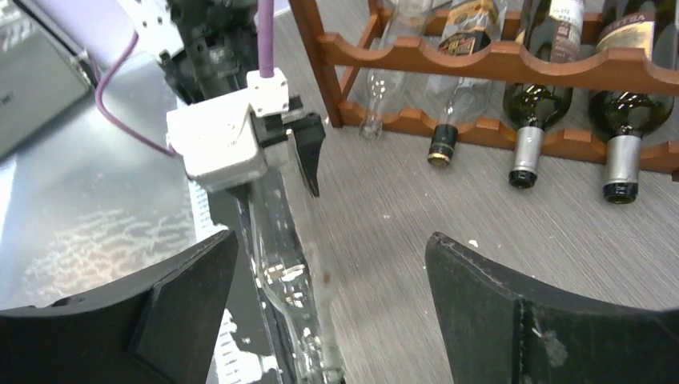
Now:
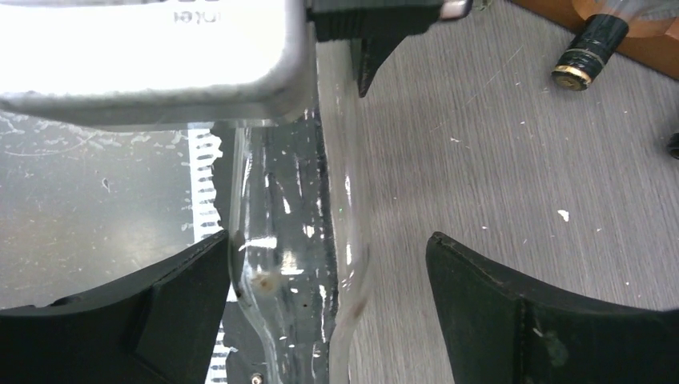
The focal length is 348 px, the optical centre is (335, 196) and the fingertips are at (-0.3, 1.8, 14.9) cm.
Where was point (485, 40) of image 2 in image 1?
[387, 155]
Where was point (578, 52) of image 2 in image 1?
[436, 145]
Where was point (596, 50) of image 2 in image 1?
[444, 142]
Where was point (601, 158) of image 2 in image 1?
[482, 201]
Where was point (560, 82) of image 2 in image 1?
[436, 164]
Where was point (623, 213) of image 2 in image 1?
[509, 231]
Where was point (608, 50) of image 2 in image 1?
[451, 140]
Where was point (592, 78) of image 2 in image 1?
[449, 156]
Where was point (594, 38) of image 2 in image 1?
[441, 136]
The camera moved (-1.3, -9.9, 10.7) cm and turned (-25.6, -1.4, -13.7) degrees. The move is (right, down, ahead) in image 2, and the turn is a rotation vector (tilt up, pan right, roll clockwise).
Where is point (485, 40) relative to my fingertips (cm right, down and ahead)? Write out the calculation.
In image 1: (387, 155)
Lens distortion: small
With the camera's turn undone = (387, 155) rotated by (25.6, 1.4, 13.7) degrees = (436, -5)
Parallax in x = 436 - 485 = -49 px
Pixels from centre = 436 - 335 = 101 px
Depth = (focal length * move right - pixels from centre * move ahead) / parallax = (348 * (-1.3) - 101 * 10.7) / (-49) = (-452.4 - 1080.7) / (-49) = -1533.1 / (-49) = 31.3 cm
Right of the camera ≈ 13.6 cm
Down from the camera ≈ -14.2 cm
From the fingertips = (right, down, depth) - fingertips = (13.6, -14.2, 31.3) - (-0.3, 1.8, 14.9) = (13.9, -16.0, 16.4) cm
Between the fingers? no
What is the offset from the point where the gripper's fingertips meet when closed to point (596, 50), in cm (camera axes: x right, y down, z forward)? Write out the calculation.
In image 1: (444, 142)
Lens distortion: small
With the camera's turn undone = (444, 142) rotated by (25.6, 1.4, 13.7) degrees = (506, -5)
Parallax in x = 506 - 596 = -90 px
Pixels from centre = 506 - 335 = 171 px
Depth = (focal length * move right - pixels from centre * move ahead) / parallax = (348 * (-1.3) - 171 * 10.7) / (-90) = (-452.4 - 1829.7) / (-90) = -2282.1 / (-90) = 25.4 cm
Right of the camera ≈ 19.4 cm
Down from the camera ≈ -10.8 cm
From the fingertips = (right, down, depth) - fingertips = (19.4, -10.8, 25.4) - (-0.3, 1.8, 14.9) = (19.7, -12.6, 10.5) cm
Between the fingers? no
